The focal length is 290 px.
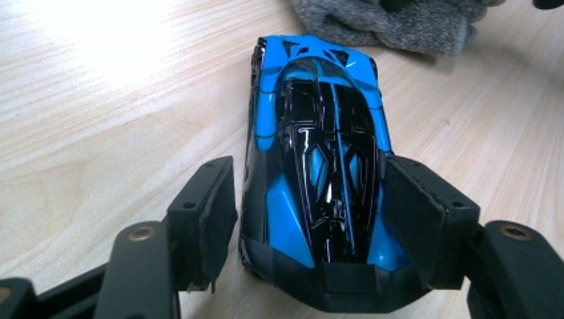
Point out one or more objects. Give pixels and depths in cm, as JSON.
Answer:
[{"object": "toy car", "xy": [319, 165], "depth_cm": 10.8}, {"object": "cloth", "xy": [391, 23], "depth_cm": 19.9}]

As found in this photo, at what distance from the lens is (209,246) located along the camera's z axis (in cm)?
7.1

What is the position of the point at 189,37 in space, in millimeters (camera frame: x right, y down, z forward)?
(-58, -76, 179)

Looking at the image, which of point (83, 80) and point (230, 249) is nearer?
point (230, 249)

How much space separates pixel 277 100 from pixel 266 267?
6.9 cm

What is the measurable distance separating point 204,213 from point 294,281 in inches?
1.41

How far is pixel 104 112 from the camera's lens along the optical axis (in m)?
0.14

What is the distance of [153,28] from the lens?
17.7 cm

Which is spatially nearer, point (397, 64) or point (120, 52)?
point (120, 52)

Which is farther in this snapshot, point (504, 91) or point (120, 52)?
point (504, 91)

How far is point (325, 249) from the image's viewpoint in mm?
94

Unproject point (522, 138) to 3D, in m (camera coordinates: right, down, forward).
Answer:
(0.158, -0.014, 0.189)

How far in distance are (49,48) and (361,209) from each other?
178 mm

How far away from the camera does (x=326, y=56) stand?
0.15 metres

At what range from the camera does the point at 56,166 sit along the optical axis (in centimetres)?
12.0

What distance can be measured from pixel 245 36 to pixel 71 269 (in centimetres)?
15.8

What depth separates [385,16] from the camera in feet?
0.64

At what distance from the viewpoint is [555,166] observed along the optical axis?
7.09 inches
